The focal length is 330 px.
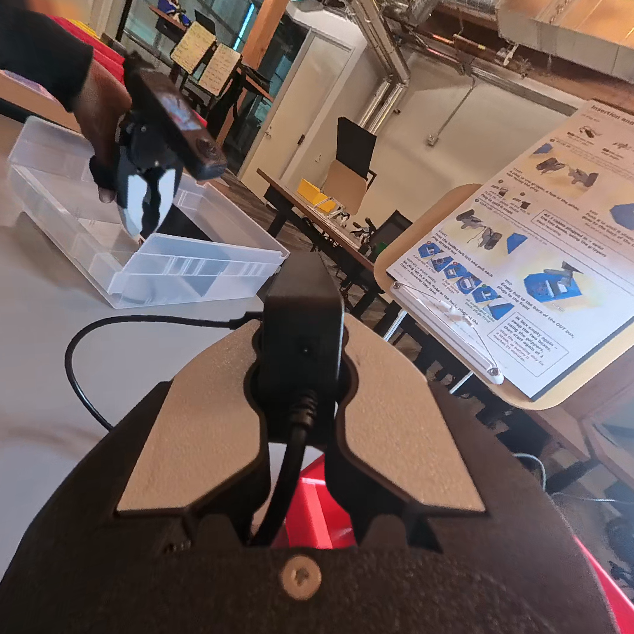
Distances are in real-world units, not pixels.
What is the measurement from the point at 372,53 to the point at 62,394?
19.808 ft

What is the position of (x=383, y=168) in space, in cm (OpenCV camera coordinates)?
(95.4, -215.2, 517.9)

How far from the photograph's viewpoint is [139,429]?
0.07 meters

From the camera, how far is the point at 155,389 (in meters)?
0.09

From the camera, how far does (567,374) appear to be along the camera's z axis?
17.37 inches

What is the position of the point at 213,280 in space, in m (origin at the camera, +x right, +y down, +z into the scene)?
(-0.142, -0.047, 0.448)

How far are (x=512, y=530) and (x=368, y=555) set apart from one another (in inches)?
1.10

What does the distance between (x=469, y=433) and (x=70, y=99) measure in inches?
18.54

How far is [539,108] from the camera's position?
4.17 meters

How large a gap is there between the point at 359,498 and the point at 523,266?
1.778ft

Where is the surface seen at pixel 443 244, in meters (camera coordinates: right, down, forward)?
(0.203, -0.113, 0.562)

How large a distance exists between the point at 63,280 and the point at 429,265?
1.632 ft

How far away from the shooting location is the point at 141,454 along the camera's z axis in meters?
0.07

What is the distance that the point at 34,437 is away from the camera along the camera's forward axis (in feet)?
0.66

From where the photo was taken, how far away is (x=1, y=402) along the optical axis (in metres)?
0.21

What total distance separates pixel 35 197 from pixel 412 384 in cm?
44.1

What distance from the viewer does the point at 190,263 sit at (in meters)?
0.38

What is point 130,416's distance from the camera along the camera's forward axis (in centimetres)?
7.8
